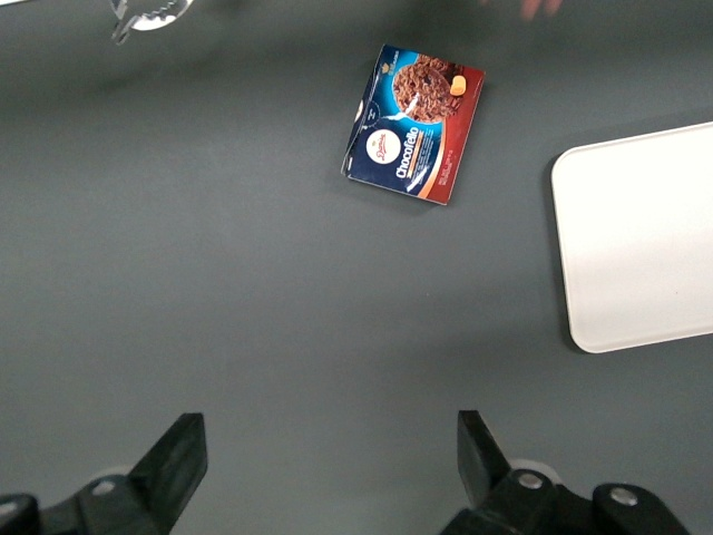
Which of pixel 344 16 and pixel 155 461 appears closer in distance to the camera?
pixel 155 461

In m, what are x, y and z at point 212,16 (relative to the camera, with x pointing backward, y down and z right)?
(-0.517, -0.309, -0.177)

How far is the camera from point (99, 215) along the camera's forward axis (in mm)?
544

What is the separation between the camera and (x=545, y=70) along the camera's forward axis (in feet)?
1.700

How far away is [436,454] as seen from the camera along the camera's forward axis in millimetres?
584

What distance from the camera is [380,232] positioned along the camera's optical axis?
54.6 centimetres

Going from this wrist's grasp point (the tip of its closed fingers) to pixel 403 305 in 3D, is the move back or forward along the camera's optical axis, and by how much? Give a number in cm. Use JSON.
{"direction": "forward", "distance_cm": 39.5}

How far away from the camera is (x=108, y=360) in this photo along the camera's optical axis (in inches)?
22.49

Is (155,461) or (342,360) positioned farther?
(342,360)

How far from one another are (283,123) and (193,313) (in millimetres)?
269

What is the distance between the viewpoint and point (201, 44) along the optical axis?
1.703 feet

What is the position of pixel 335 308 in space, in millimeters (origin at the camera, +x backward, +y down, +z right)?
(-560, 45, -31)

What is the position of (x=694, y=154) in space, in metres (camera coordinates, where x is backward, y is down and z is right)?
(-0.524, -0.145, 0.408)

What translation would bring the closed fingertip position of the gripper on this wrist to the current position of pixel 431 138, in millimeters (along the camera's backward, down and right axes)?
(-340, -209, 96)

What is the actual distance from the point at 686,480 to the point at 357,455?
0.445m

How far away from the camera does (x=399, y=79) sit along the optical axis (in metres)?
0.497

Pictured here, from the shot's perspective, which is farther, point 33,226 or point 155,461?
point 33,226

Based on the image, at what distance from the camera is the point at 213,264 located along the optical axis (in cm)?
55.3

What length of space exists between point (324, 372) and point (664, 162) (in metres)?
0.500

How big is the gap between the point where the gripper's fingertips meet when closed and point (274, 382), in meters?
0.433

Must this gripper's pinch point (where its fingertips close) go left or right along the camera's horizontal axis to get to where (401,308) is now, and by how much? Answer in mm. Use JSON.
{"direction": "right", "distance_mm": 66}

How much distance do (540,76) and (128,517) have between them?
583 mm

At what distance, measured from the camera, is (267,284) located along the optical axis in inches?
21.90

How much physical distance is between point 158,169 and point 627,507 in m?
0.570

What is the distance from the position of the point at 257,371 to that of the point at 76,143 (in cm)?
36.6
